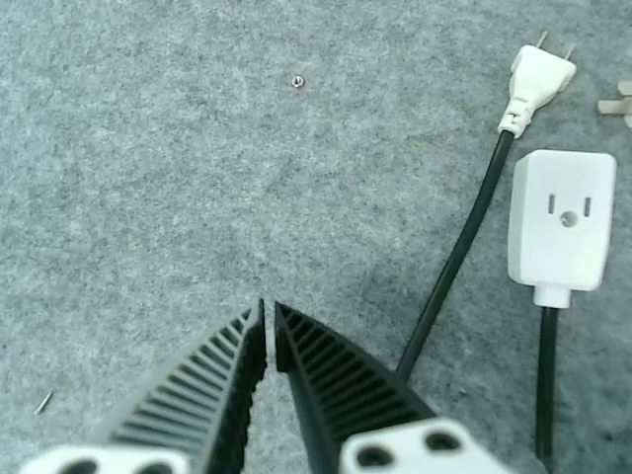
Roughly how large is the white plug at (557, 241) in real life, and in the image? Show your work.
Physical size ≈ 5.6 cm
Edges: (552, 306), (566, 151)
Size in pixels = sqrt((566 - 552)^2 + (306 - 151)^2) = 156 px
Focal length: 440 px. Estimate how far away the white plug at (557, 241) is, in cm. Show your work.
Depth = focal length * physical size / size in pixels = 440 * 5.6 / 156 = 15.8 cm
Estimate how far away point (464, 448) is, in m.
0.071
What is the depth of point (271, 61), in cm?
20.7
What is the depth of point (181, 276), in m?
0.188
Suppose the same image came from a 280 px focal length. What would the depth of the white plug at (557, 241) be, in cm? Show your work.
Depth = focal length * physical size / size in pixels = 280 * 5.6 / 156 = 10.1 cm
